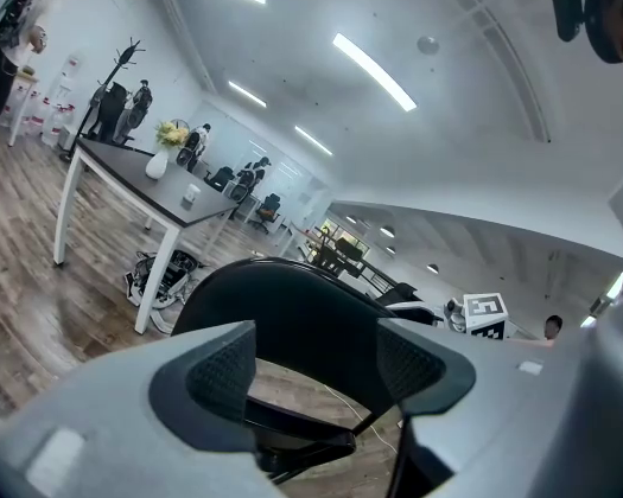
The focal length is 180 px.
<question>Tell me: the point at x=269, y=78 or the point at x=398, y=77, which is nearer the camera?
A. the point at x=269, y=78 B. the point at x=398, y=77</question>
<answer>B</answer>
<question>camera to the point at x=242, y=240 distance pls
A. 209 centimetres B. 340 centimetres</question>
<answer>B</answer>
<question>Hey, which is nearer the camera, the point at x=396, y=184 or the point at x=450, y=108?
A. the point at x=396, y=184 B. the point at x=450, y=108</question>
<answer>B</answer>
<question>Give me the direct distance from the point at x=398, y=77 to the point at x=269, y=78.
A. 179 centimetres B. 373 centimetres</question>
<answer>B</answer>
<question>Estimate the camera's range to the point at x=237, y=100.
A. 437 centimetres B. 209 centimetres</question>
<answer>A</answer>
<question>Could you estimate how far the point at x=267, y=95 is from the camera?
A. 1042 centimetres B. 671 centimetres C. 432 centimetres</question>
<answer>C</answer>
